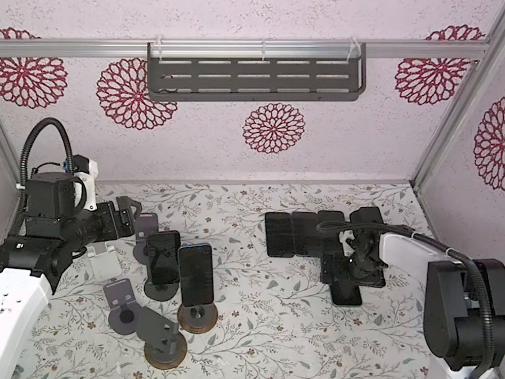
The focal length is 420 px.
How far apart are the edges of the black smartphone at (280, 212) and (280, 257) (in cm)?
14.2
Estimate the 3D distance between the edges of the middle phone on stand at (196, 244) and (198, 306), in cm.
14.3
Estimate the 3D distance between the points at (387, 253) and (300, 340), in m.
0.311
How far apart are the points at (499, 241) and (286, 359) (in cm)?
56.6
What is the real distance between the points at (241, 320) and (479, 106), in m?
0.782
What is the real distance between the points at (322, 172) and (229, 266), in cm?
44.4
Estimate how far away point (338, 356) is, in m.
0.909
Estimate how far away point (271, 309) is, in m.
0.983
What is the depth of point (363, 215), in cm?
84.6
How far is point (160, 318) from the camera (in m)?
0.868
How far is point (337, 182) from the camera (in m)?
1.262
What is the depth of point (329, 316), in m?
0.972
